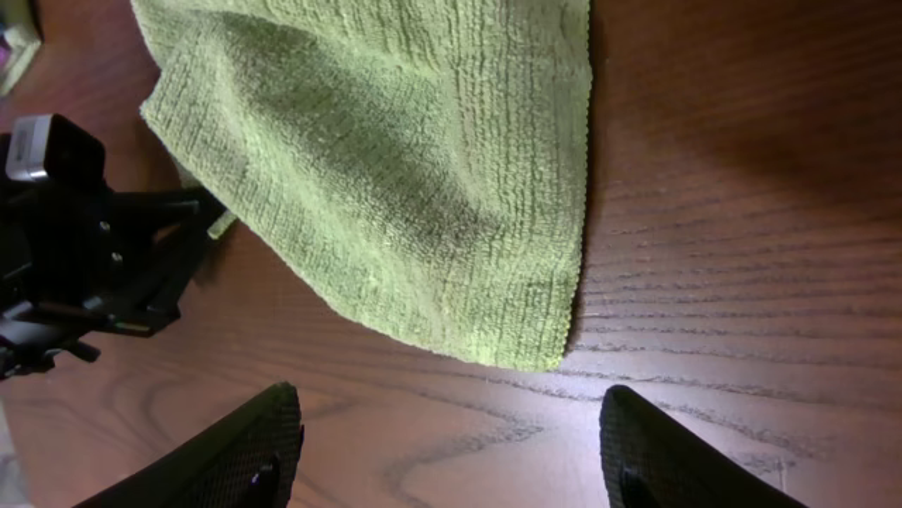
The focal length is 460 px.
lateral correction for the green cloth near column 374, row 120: Left: 3.2cm.
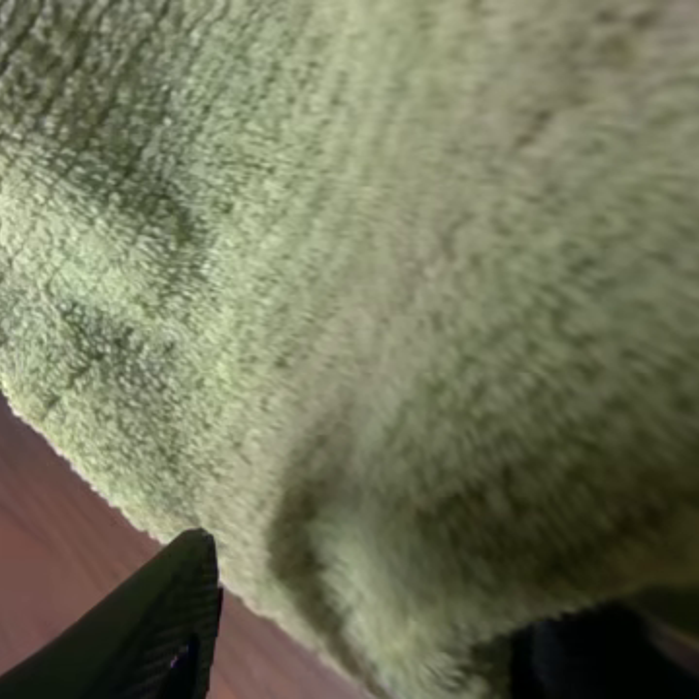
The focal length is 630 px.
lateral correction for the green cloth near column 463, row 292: Right: 1.5cm.
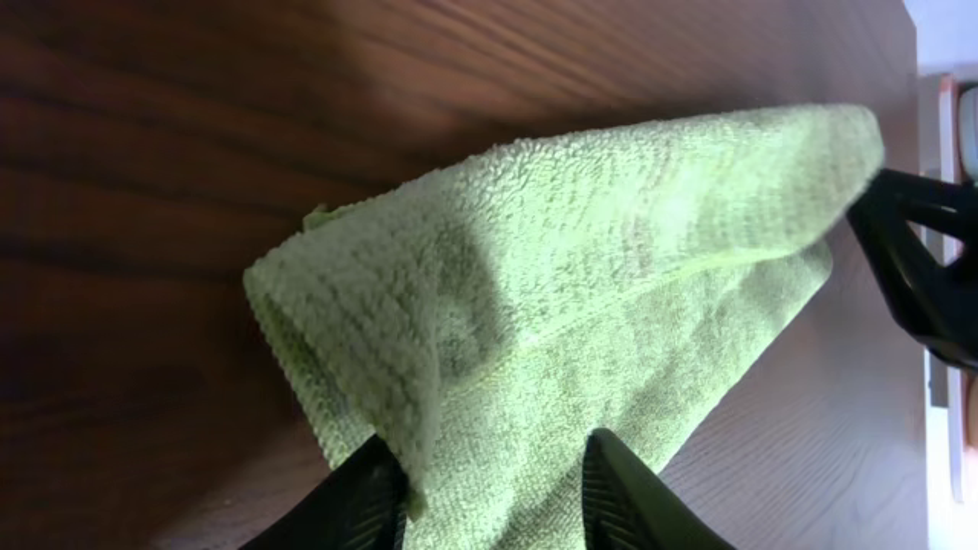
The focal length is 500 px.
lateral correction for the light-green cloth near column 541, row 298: Right: 1.4cm.
